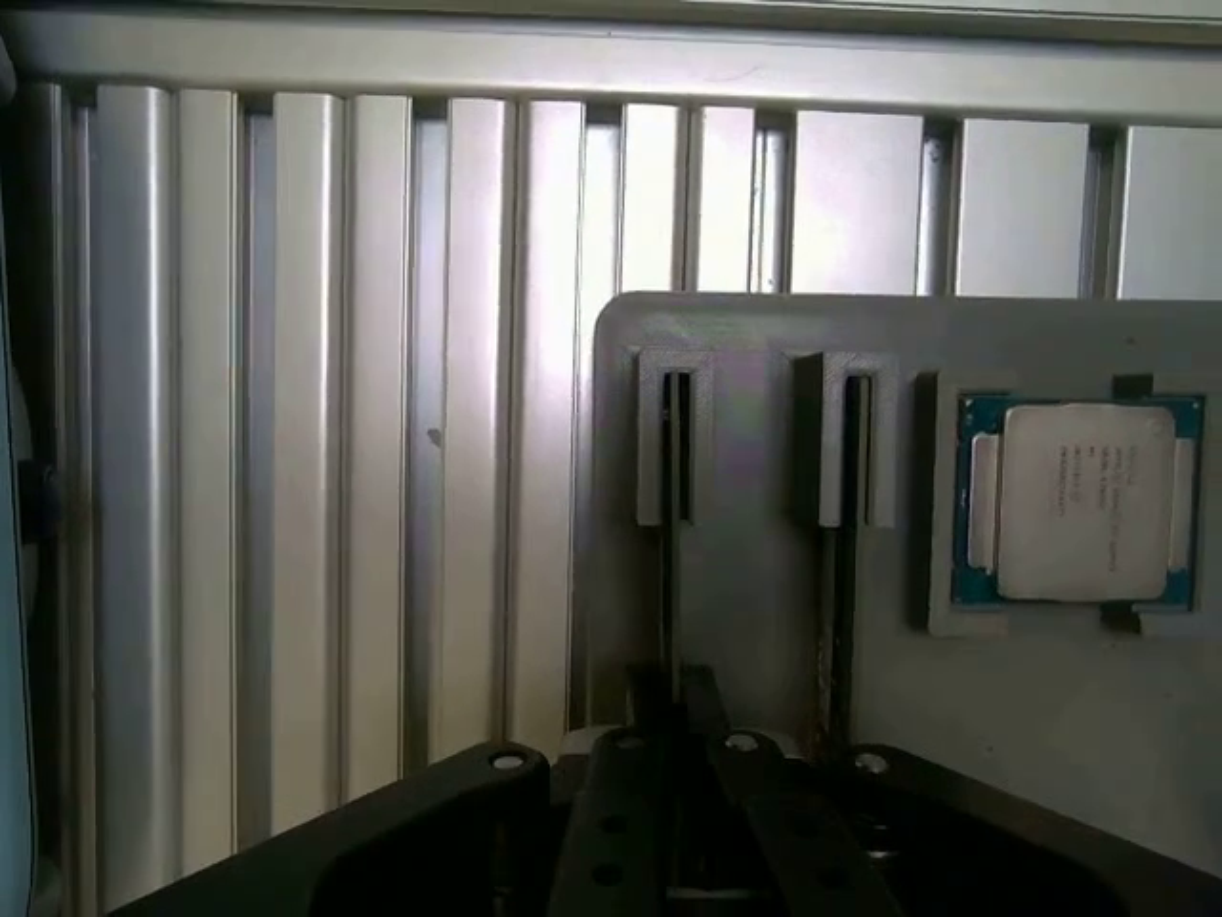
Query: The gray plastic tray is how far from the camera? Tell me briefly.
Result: The depth is 174 mm.
